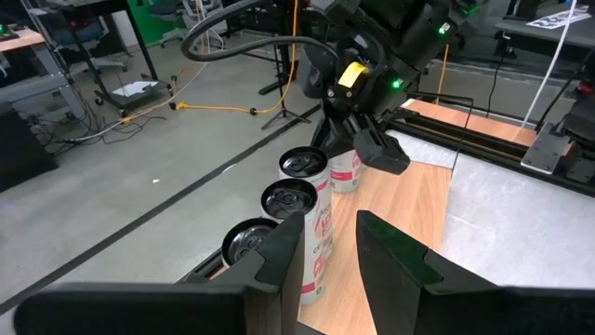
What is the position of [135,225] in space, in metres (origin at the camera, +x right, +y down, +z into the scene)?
(-0.939, 0.316, 1.701)

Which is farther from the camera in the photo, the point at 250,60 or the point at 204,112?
the point at 250,60

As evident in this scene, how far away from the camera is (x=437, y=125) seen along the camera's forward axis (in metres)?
0.701

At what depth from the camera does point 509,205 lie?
0.512m

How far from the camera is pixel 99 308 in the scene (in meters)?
0.036

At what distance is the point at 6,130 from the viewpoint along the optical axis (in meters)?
1.966

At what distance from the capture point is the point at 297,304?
0.278 feet

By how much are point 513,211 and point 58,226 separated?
219.4 centimetres

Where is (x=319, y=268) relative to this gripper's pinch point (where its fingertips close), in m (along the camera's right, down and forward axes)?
(0.011, 0.089, 0.220)

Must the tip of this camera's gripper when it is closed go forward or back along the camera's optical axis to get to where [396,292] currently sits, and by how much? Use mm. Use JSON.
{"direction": "back", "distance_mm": 39}

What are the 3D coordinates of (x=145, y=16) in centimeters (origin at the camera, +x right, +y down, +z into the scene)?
(-215.2, -214.0, 414.0)

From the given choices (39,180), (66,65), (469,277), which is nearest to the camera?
(469,277)

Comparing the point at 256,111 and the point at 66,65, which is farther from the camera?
the point at 66,65

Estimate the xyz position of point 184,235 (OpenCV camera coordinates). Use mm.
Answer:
(-620, 352, 1607)

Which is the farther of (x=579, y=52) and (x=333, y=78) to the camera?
(x=579, y=52)

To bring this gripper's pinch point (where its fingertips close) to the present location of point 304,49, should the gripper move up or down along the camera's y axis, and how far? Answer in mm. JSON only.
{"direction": "up", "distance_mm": 134}

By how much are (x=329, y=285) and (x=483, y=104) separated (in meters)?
2.556

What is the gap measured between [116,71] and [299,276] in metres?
4.260

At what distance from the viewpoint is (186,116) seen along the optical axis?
2696 mm

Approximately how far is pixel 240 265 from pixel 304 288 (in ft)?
0.957

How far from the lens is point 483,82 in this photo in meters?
2.683

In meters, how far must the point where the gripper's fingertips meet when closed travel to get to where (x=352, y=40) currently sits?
0.224

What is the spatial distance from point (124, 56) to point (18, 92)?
2.058 metres

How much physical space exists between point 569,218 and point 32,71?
3106mm

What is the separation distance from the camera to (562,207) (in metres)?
0.498

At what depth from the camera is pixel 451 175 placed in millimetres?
524

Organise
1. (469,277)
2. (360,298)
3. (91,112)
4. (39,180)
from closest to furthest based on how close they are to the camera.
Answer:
(469,277)
(360,298)
(39,180)
(91,112)
